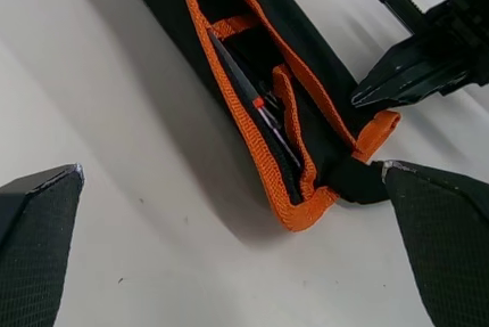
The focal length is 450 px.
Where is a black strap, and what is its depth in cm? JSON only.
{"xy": [353, 179], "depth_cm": 20.4}
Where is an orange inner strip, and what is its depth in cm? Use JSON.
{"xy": [282, 83], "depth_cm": 20.4}
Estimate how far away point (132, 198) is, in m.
0.16
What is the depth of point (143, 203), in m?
0.16
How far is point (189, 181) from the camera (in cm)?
17.3
